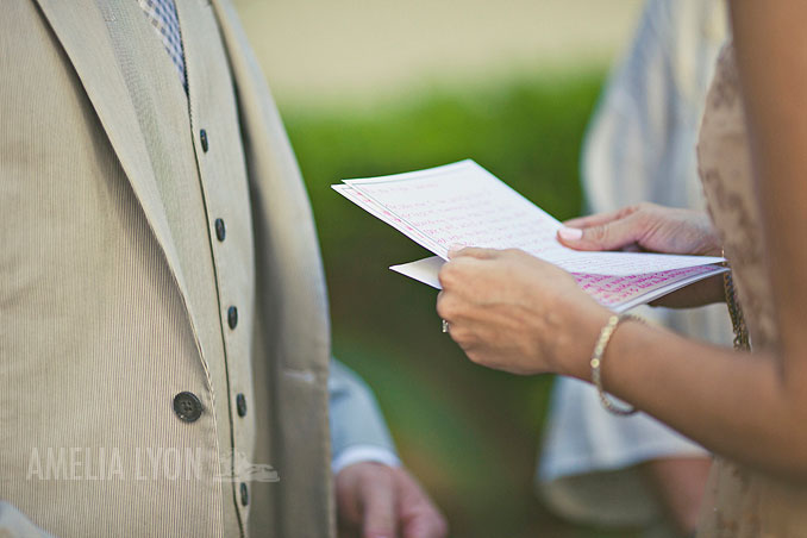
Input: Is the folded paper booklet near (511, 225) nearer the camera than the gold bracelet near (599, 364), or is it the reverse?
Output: The gold bracelet
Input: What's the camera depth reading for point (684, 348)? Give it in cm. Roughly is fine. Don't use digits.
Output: Fifty-six centimetres
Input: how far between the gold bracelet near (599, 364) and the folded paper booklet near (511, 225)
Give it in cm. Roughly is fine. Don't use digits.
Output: Sixteen centimetres
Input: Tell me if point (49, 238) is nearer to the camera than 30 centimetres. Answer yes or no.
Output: No
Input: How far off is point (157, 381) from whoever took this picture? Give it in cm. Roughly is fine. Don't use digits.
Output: Sixty-four centimetres
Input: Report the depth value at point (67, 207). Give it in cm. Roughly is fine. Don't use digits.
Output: Sixty-one centimetres
